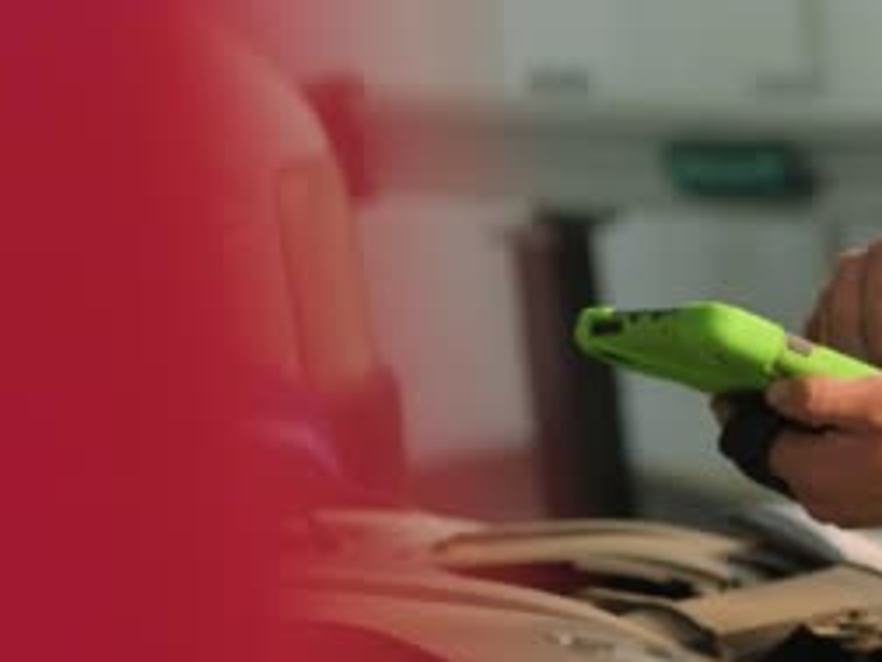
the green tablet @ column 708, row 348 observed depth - 200.2 centimeters
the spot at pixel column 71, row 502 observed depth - 149.1 centimeters
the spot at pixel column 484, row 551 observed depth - 243.3 centimeters
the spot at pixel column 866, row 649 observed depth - 225.9 centimeters
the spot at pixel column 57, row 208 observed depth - 147.7 centimeters
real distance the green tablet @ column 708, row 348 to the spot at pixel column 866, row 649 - 31.3 centimeters
